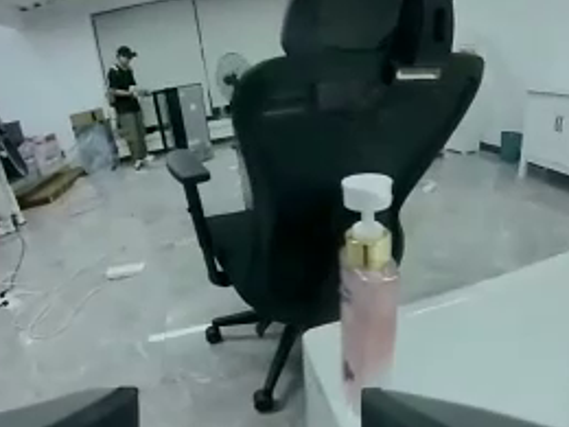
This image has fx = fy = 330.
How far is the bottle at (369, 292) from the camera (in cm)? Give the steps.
Actual size ≈ 4.3 cm
Edges: (340, 292), (397, 292)
Size in pixels = 397 - 340 = 57 px
Depth = focal length × actual size / size in pixels = 330 × 4.3 / 57 = 24.9 cm
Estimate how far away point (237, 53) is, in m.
4.848
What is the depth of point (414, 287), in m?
1.323
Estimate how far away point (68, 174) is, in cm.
437.7
